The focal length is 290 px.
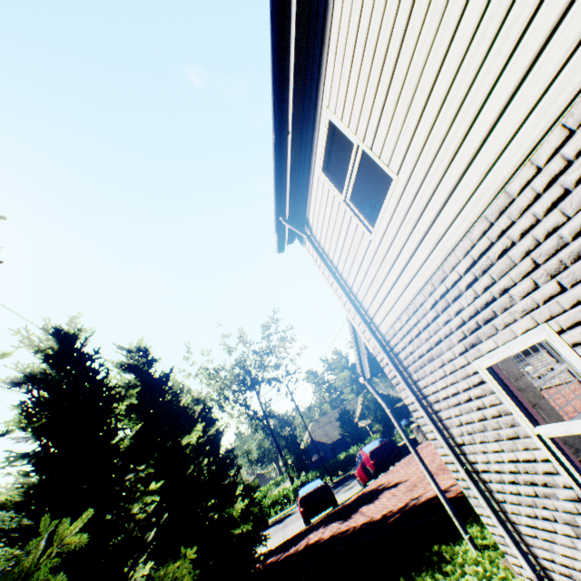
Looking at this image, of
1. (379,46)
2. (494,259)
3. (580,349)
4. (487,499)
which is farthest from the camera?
(487,499)

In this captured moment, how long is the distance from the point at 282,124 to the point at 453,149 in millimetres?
2919

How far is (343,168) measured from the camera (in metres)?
5.89

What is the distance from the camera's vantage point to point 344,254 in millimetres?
4973

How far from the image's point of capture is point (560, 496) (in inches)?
110

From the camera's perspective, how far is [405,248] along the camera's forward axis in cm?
350

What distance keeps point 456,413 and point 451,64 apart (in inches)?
150

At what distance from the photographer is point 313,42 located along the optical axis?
3.64m

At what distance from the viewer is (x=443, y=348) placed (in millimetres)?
3541

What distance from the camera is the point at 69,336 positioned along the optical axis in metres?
7.74

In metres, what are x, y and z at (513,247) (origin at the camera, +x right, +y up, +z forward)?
(1.78, 0.35, 2.33)

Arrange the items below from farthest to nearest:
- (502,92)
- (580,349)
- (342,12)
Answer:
(342,12), (580,349), (502,92)

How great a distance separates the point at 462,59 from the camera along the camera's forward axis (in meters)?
2.16

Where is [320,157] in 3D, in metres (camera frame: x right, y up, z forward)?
(0.46, 2.06, 4.50)

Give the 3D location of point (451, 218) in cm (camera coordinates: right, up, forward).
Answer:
(153, 68, 275)

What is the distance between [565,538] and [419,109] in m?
4.45

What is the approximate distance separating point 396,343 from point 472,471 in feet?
6.27

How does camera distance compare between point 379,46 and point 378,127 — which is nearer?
point 379,46

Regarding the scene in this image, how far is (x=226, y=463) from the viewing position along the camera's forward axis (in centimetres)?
2166

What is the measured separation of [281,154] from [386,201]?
2.35m

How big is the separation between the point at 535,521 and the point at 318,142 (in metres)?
5.46

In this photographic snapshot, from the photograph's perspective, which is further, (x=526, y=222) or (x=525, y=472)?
(x=525, y=472)

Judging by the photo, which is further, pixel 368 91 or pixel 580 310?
pixel 368 91
